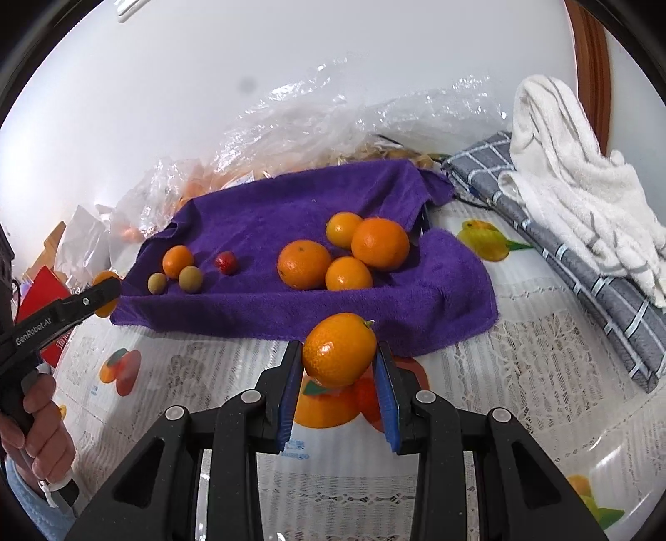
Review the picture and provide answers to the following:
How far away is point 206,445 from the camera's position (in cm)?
6.3

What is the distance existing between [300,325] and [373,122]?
23.9 cm

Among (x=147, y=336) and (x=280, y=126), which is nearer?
(x=147, y=336)

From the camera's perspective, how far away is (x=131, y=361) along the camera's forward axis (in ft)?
0.616

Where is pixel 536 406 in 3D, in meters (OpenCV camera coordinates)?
(0.115, 0.071, 0.102)

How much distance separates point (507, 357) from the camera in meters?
0.129

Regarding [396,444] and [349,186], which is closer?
[396,444]

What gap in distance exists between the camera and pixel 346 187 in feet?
0.937

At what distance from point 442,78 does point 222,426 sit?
45.9 centimetres

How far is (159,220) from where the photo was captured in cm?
33.7

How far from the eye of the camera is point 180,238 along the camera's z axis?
12.03 inches

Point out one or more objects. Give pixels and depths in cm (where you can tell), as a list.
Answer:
- desk (520, 416)
- purple towel (266, 217): 30.0 cm

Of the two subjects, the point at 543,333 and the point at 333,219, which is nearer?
the point at 543,333

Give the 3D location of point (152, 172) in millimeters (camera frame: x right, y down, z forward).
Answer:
(-333, -197, 342)

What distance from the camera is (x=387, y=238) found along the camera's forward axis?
0.170 m

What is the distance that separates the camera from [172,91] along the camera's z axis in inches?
11.71

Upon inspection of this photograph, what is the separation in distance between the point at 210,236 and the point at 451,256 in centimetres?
28.7

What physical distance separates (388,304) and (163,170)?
1.455 ft
